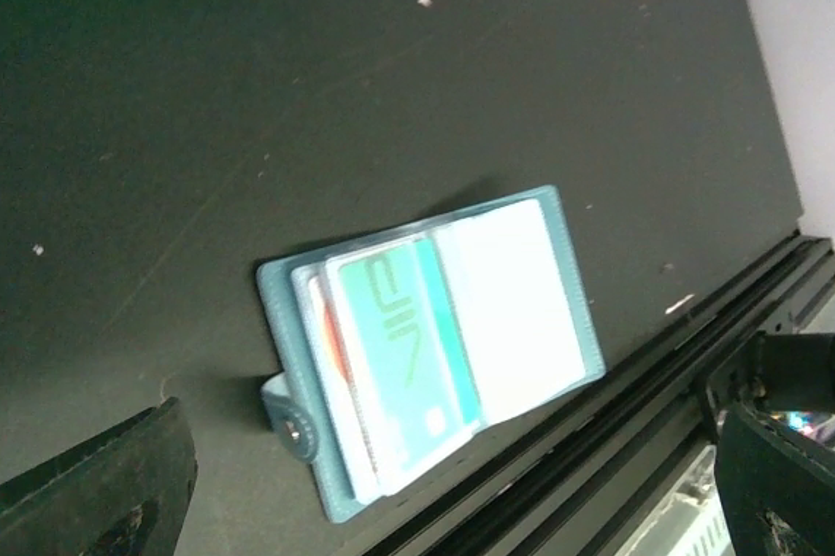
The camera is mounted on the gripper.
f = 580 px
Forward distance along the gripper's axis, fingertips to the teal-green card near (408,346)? 12.4 cm.
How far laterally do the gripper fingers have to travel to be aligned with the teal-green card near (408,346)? 2.1 cm to the left.
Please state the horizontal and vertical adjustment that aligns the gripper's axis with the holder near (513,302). 2.7 cm to the right, 7.7 cm down.
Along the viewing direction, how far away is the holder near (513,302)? 28.1 cm.
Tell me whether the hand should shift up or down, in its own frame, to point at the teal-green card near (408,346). Down.
